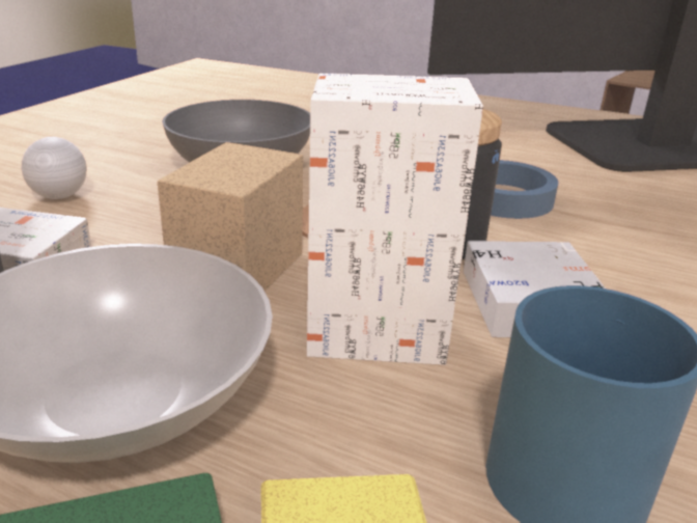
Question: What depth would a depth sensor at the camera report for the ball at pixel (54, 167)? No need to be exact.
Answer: 0.59 m.

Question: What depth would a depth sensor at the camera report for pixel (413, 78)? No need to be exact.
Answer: 0.39 m.

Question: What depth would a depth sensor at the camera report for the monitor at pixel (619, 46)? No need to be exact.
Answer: 0.76 m.

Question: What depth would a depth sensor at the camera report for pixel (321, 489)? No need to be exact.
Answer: 0.29 m.

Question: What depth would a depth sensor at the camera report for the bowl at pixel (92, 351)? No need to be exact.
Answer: 0.41 m.

